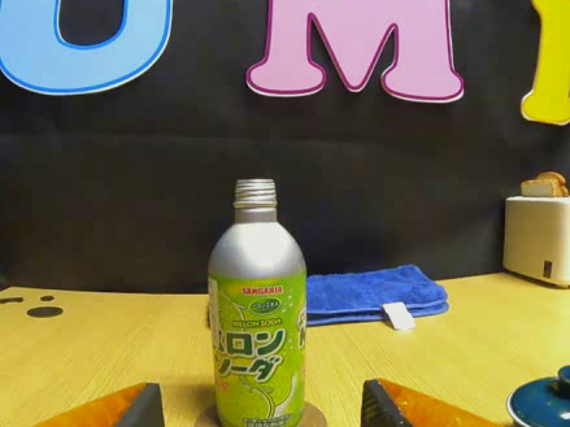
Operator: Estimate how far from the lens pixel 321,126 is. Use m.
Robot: around 0.624 m
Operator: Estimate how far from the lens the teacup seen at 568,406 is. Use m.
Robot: around 0.174 m
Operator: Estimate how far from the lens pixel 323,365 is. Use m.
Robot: around 0.413 m
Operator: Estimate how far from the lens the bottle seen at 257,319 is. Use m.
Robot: around 0.249 m
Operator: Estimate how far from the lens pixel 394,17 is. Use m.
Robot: around 0.578 m
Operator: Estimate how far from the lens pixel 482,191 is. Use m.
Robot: around 0.717 m
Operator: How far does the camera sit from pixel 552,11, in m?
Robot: around 0.607 m
